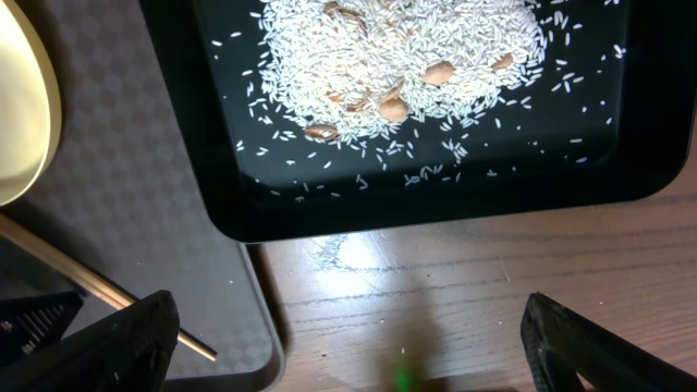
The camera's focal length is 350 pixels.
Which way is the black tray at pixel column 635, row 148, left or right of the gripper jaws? Hmm, right.
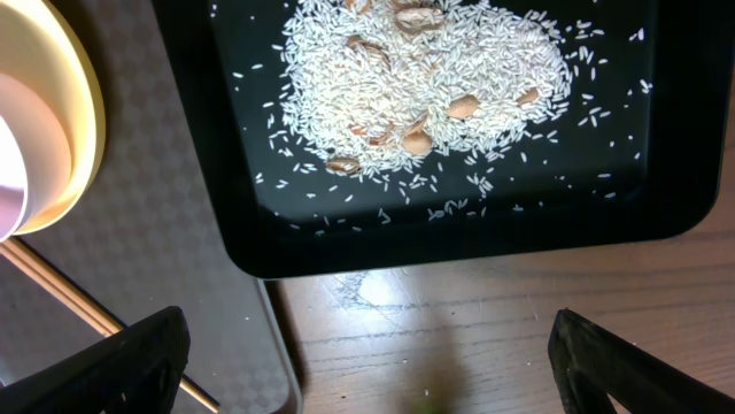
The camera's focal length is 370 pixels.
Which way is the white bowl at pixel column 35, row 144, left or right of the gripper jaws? Hmm, left.
